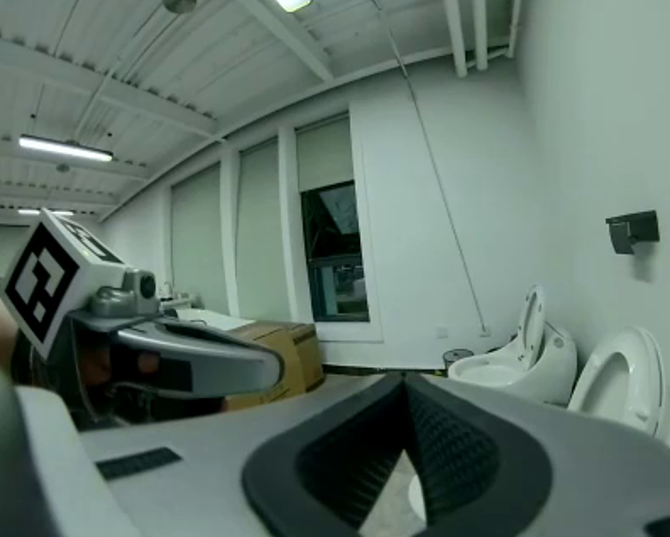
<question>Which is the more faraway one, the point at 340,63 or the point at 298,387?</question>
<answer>point at 340,63</answer>
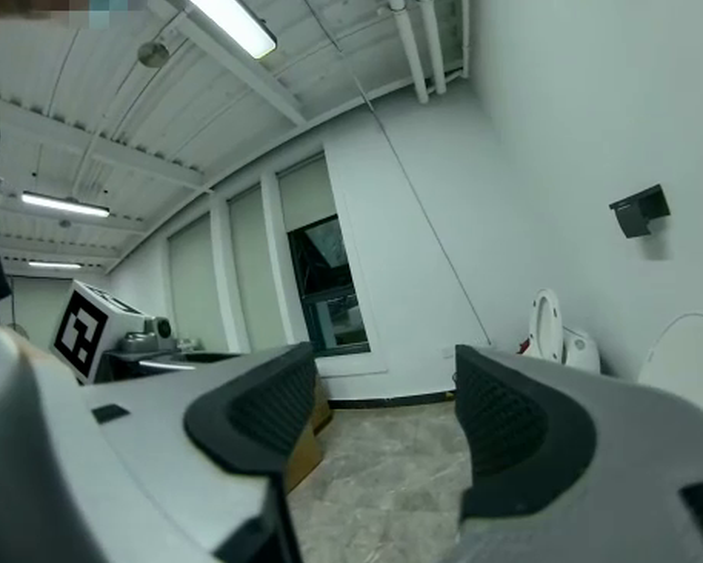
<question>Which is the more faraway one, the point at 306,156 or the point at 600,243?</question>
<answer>point at 306,156</answer>
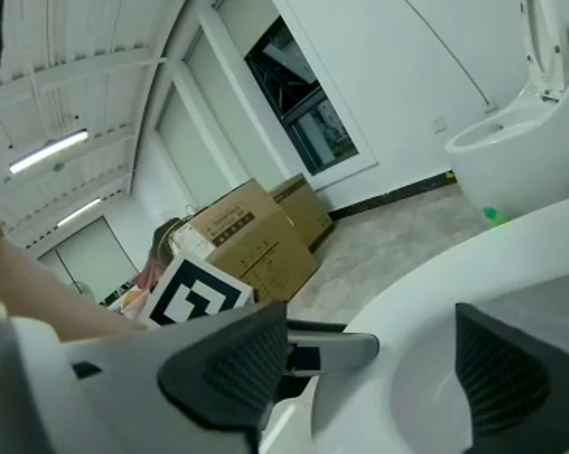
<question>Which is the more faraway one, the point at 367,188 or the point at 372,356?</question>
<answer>point at 367,188</answer>
